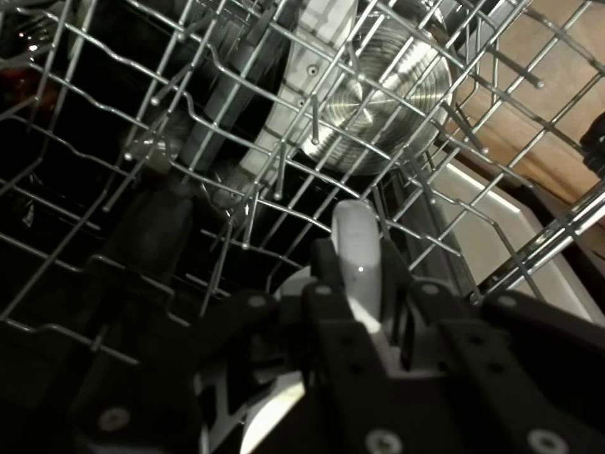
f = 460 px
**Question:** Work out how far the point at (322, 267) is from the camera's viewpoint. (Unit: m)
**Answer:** 0.148 m.

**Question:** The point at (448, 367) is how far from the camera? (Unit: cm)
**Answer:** 10.4 cm.

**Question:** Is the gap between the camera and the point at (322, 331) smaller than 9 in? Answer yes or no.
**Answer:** Yes.

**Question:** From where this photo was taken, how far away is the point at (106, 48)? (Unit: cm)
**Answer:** 32.4 cm.

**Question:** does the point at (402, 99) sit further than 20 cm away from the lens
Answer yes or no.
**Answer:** Yes.

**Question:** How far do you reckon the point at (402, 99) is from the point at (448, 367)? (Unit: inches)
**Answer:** 10.9 in.

